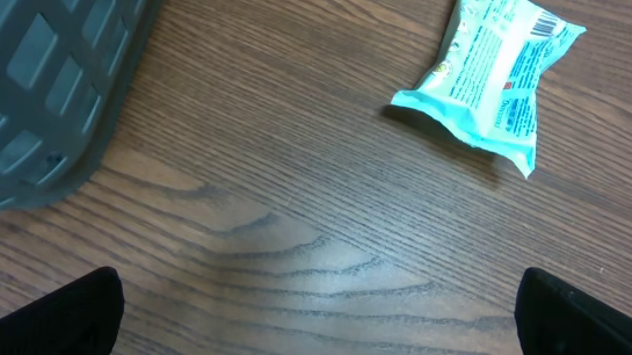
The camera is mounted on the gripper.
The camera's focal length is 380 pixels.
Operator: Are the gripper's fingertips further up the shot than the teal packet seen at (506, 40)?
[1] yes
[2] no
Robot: 2
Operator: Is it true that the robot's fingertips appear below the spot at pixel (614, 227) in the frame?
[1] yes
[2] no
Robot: 1
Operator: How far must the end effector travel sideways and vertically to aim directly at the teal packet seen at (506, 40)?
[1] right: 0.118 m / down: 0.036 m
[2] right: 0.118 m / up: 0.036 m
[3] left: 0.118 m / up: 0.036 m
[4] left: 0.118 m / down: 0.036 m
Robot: 2
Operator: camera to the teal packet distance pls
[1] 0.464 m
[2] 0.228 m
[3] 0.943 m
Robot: 2
